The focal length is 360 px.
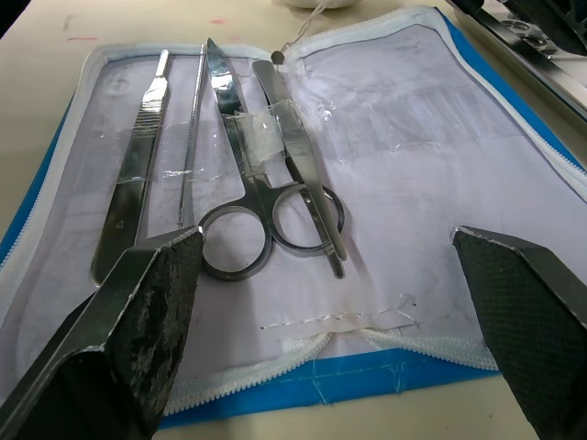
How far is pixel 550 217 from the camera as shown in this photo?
107mm

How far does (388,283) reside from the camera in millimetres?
96

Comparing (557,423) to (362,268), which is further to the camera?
(362,268)

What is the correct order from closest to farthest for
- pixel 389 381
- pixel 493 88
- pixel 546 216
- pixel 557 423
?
pixel 557 423
pixel 389 381
pixel 546 216
pixel 493 88

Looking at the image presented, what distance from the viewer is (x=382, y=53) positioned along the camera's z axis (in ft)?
0.542

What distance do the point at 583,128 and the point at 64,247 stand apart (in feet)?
0.612

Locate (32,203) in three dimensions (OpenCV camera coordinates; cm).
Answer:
(-7.9, -0.4, 10.8)

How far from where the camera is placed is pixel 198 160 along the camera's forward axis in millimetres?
123

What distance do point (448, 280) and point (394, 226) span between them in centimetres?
2.1

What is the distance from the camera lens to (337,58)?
6.46 inches

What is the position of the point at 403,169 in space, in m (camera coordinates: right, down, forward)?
(0.037, -0.016, 0.119)

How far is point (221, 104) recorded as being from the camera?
0.140 m

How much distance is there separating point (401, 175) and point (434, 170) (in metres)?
0.012

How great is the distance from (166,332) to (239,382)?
0.072ft

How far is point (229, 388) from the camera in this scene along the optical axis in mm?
80

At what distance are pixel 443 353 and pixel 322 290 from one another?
0.033 metres

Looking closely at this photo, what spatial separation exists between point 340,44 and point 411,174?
0.088m

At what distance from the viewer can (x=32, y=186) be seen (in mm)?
113

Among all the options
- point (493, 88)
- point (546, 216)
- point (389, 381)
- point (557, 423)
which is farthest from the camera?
point (493, 88)

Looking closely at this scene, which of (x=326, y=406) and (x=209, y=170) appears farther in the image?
(x=209, y=170)

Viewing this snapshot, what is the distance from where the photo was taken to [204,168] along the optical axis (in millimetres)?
122

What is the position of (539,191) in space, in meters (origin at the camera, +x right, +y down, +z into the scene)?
(0.079, -0.008, 0.113)

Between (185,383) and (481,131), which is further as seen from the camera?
(481,131)
